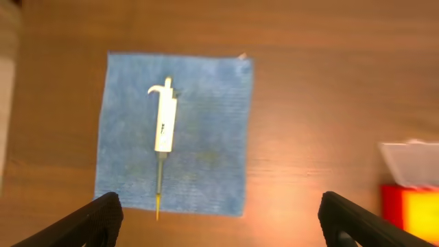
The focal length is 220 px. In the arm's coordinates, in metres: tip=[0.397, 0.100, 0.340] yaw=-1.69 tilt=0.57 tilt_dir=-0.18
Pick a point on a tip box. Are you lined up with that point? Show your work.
Tip box: at (411, 199)
Going straight down, the gripper lands at: (218, 160)
Offset right in the image ≈ 0.325 m
Offset up in the image ≈ -0.054 m
Image right, in the arm's axes = (cos(yaw), sin(yaw)) = (cos(-1.69), sin(-1.69)) = (-0.119, -0.993)
Image up, in the arm's axes = (-sin(yaw), cos(yaw)) = (0.993, -0.119)
Move = offset right · image right + offset up · image up = 0.325 · (-0.119, -0.993) + (-0.054) · (0.993, -0.119) = (-0.092, -0.316) m
New position = tip + move = (0.397, 0.100) + (-0.092, -0.316) = (0.305, -0.216) m
Length of the move = √((-0.092)² + (-0.316)²) = 0.329 m
Lined up (within 0.02 m)? 0.329 ≥ 0.02, so no
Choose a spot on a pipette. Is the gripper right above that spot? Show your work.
Pipette: at (164, 124)
Going straight down, the gripper lands at: (218, 160)
Offset right in the image ≈ -0.105 m
Offset up in the image ≈ 0.068 m
Image right, in the arm's axes = (cos(yaw), sin(yaw)) = (cos(-1.69), sin(-1.69)) = (-0.119, -0.993)
Image up, in the arm's axes = (-sin(yaw), cos(yaw)) = (0.993, -0.119)
Move = offset right · image right + offset up · image up = -0.105 · (-0.119, -0.993) + 0.068 · (0.993, -0.119) = (0.080, 0.096) m
New position = tip + move = (0.397, 0.100) + (0.080, 0.096) = (0.477, 0.196) m
Length of the move = √(0.080² + 0.096²) = 0.125 m
Lined up (within 0.02 m)? 0.125 ≥ 0.02, so no
